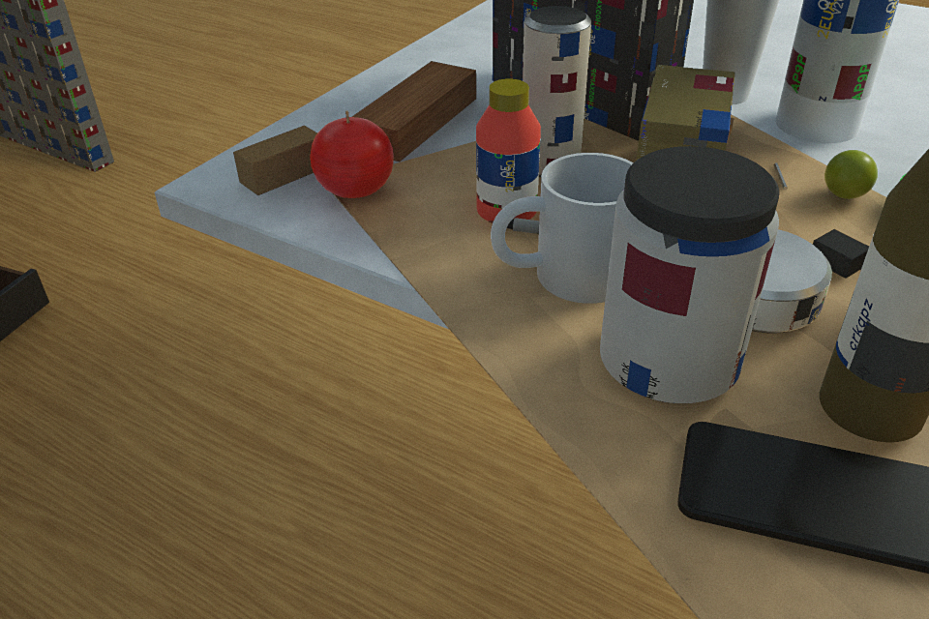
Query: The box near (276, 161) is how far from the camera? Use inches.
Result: 28.0 in
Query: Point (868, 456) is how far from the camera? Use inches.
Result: 18.3 in
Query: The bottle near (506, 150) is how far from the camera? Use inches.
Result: 24.8 in
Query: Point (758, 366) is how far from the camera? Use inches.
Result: 21.1 in
